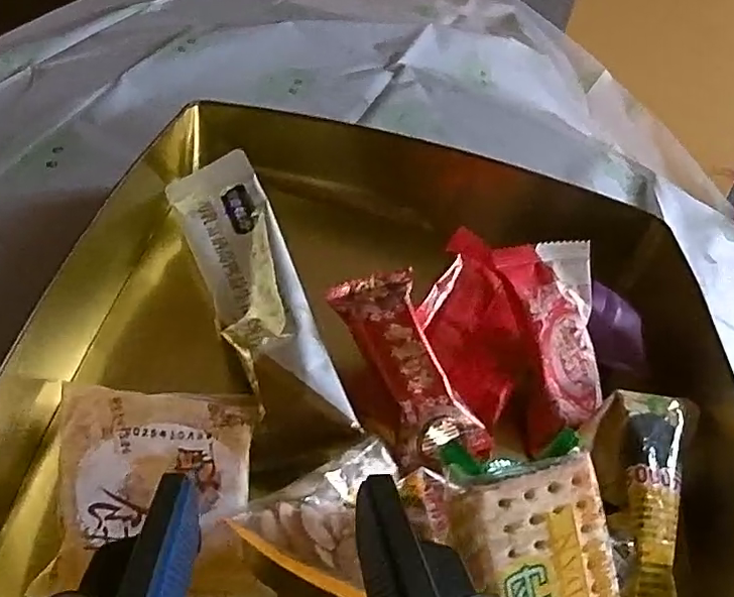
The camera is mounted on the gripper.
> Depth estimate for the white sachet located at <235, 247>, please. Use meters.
Around 0.277 m.
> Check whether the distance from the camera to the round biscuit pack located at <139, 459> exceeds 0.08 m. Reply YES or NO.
YES.
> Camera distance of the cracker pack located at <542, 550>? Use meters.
Around 0.170 m.
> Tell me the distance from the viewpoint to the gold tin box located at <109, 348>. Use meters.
Around 0.239 m.
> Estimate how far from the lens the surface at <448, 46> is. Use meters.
Around 0.566 m.
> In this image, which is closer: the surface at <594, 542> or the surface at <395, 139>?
The surface at <594, 542>.
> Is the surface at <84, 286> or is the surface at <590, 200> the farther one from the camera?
The surface at <590, 200>.
